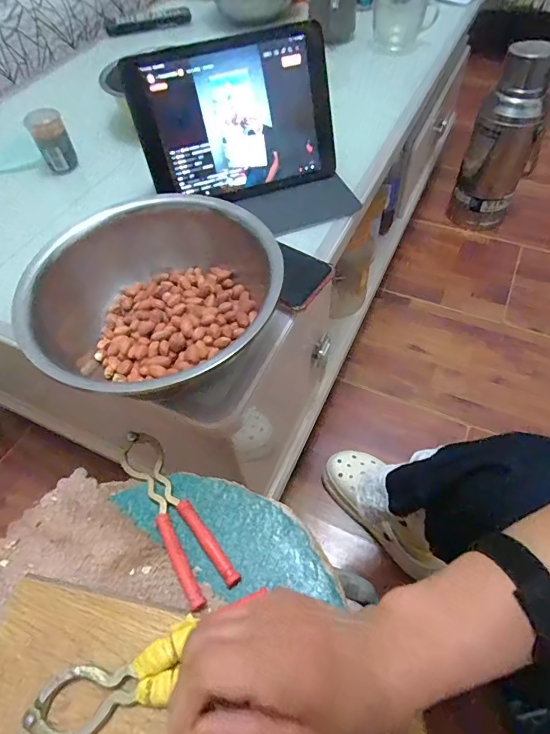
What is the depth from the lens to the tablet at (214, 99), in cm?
52.5
